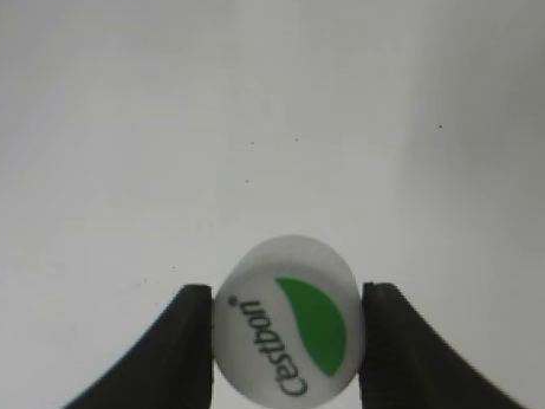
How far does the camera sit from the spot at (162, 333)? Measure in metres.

0.096 metres.

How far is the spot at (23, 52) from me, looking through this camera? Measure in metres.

0.177 metres.

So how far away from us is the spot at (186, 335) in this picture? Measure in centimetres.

9.5 centimetres.

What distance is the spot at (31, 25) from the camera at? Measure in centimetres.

17.5 centimetres.

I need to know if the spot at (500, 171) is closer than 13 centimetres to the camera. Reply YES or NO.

NO.

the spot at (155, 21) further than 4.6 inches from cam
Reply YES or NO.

YES.

